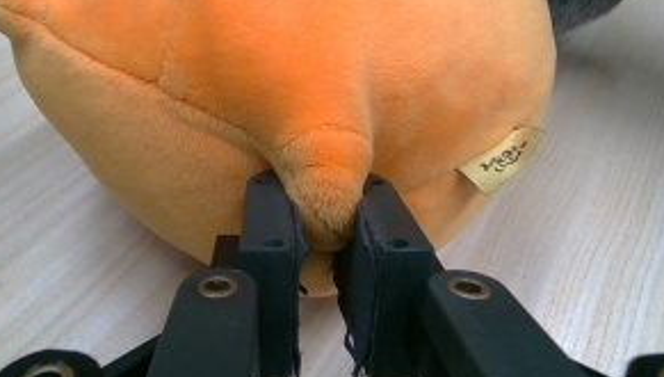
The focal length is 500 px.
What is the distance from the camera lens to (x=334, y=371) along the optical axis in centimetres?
13.4

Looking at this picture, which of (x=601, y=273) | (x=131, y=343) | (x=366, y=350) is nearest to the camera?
(x=366, y=350)

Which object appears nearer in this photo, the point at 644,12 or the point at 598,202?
the point at 598,202

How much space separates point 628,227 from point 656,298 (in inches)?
1.10

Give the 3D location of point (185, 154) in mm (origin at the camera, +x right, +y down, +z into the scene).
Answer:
(-29, -7, 94)

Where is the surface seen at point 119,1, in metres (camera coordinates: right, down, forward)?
(-0.038, -0.034, 0.085)

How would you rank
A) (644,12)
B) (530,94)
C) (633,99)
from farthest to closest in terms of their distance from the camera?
(644,12)
(633,99)
(530,94)

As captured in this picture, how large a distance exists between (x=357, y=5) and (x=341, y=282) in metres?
0.055

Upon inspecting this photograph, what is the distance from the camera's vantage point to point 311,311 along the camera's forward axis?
0.141 m

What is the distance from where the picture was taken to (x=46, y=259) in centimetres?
13.8

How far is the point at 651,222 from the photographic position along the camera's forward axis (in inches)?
7.48

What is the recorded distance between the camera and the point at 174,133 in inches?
3.64

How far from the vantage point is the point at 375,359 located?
3.10 inches

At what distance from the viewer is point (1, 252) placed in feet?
0.448

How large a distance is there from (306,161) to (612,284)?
0.129 m

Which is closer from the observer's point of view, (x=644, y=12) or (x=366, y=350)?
(x=366, y=350)

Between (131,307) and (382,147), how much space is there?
0.087m

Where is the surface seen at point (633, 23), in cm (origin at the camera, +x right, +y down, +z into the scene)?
(16.1, -8.9, 28.6)

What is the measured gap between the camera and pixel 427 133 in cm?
9.7

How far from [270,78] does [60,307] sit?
9.1 centimetres

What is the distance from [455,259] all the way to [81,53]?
0.125 metres

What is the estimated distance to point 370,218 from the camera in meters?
0.083

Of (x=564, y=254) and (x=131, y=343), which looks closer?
(x=131, y=343)
